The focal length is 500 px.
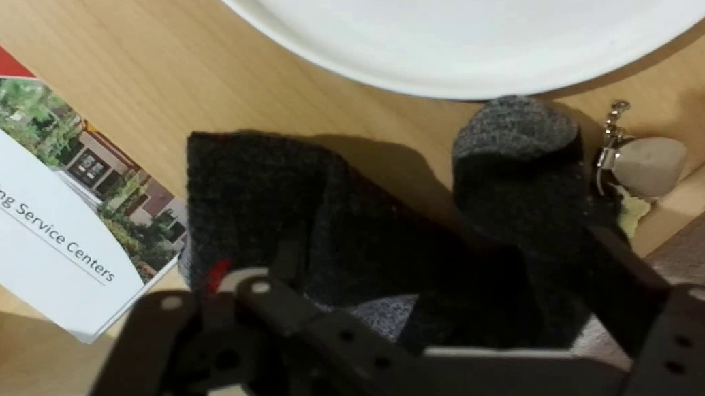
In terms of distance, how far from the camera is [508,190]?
0.18 metres

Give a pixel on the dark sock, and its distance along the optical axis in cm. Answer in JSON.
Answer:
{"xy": [387, 229], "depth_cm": 18.4}

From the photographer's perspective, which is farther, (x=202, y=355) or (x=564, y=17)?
(x=564, y=17)

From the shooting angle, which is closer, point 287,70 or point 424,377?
point 424,377

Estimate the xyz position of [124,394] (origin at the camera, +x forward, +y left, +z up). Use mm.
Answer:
(82, 37, -32)

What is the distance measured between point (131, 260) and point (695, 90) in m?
0.27

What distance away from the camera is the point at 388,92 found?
203mm

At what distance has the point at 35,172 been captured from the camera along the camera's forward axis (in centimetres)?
23.3

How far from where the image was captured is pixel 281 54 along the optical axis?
193mm

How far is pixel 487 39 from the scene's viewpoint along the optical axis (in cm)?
19.2

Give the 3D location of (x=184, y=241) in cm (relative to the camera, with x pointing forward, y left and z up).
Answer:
(25.1, 8.4, -2.2)

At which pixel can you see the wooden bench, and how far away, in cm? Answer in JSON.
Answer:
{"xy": [244, 73], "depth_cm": 19.5}

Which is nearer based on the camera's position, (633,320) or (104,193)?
(633,320)

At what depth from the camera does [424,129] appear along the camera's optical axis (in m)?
0.21

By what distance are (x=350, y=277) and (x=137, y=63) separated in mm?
115

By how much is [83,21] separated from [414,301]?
16.2 cm

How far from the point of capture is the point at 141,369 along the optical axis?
88mm

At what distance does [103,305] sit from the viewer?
0.26m

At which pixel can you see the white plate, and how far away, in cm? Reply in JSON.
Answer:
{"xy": [353, 54], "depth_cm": 18.5}

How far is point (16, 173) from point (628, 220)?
27.8 cm
